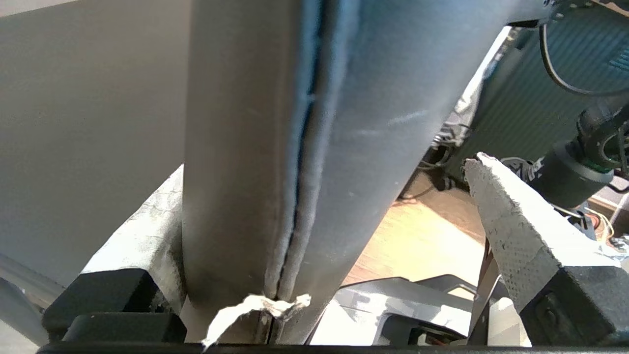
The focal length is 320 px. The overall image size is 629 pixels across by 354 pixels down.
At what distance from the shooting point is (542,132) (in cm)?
71.5

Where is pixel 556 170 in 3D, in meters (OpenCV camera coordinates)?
(0.298, -0.013, 0.390)

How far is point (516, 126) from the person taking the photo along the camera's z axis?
725 millimetres

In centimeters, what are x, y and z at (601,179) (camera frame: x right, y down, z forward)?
(33.7, -0.2, 37.1)

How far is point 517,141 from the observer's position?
74.3 cm

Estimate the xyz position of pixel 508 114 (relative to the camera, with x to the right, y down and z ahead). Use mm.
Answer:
(437, -151, 714)

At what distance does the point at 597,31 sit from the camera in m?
0.579

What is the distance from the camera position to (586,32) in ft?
1.923

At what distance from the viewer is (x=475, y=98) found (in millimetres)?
717

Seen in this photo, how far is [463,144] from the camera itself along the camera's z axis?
785 mm

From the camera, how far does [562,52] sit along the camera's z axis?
2.023ft

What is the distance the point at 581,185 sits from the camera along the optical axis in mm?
377
